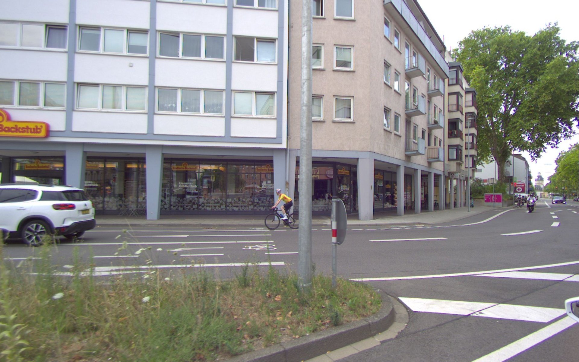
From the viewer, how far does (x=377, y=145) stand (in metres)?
17.6

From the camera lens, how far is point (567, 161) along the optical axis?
239 feet

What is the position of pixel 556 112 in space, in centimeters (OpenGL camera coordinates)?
(3660, 945, -4108)

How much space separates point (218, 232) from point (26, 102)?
41.2 ft

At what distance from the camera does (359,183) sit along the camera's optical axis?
16.7 m

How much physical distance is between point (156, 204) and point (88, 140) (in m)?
4.63

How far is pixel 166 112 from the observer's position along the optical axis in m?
15.2

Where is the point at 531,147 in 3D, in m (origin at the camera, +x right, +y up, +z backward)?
(45.48, 6.58, -56.30)

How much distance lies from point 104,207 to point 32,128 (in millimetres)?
9427

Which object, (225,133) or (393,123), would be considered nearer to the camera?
(225,133)

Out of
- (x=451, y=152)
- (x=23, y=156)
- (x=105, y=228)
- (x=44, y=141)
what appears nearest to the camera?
(x=105, y=228)

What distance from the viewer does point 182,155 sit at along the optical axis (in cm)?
1853

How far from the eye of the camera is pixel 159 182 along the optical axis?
15.8 m

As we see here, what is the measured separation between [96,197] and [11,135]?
10121mm

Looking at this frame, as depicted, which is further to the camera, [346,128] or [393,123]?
[393,123]

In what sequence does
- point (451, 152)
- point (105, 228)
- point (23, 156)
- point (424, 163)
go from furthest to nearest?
1. point (451, 152)
2. point (424, 163)
3. point (23, 156)
4. point (105, 228)

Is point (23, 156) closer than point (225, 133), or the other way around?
point (225, 133)

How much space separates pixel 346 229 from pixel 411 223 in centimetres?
481

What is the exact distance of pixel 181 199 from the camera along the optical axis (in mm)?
20944

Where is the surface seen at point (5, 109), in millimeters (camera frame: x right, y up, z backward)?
(-13769, 3387, -14293)

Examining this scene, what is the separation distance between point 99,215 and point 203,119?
794 cm

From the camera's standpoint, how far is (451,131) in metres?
30.8

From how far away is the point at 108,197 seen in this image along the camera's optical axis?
366 inches
